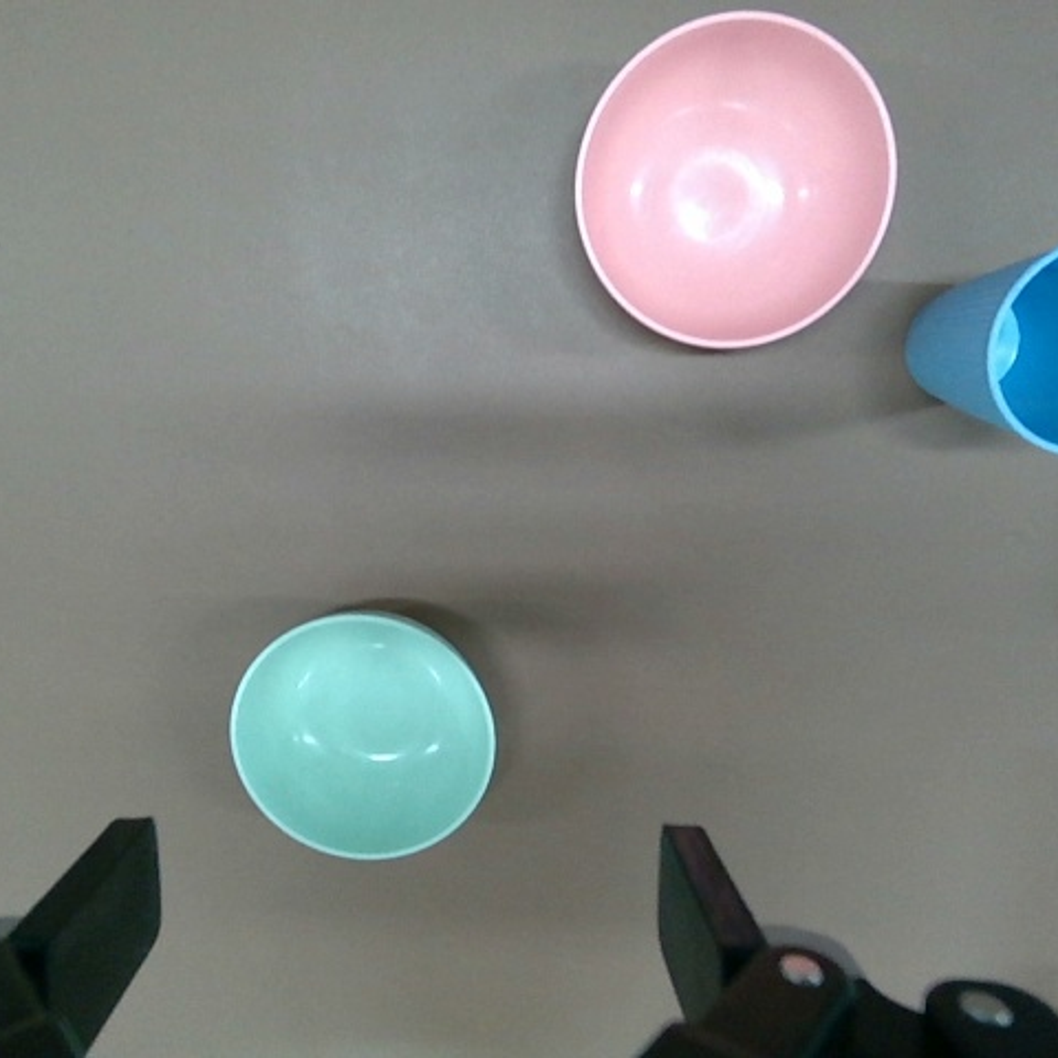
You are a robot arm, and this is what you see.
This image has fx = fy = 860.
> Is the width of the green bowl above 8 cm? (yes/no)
yes
